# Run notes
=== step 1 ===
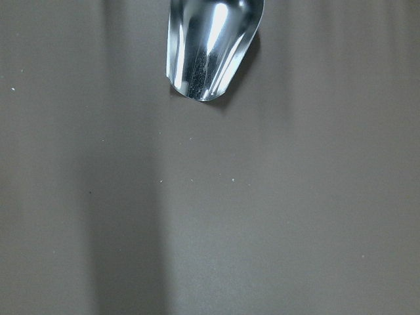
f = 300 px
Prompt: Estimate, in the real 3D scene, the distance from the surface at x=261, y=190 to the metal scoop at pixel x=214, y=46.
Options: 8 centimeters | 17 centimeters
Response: 17 centimeters

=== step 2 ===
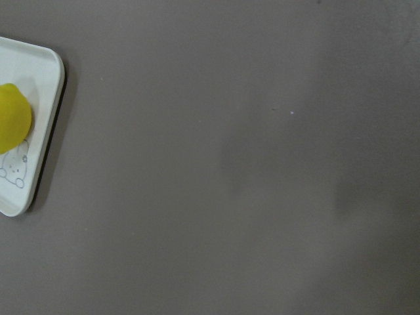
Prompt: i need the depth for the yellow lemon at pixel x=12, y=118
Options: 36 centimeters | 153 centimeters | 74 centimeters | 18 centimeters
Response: 36 centimeters

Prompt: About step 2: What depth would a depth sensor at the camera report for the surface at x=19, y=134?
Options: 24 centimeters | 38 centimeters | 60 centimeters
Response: 38 centimeters

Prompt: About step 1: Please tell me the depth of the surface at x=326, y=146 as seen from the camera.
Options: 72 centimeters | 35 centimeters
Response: 35 centimeters

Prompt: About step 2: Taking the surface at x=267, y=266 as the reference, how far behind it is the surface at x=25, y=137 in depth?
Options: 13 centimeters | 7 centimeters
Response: 13 centimeters

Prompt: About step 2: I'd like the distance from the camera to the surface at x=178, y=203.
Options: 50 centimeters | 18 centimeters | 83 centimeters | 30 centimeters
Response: 30 centimeters

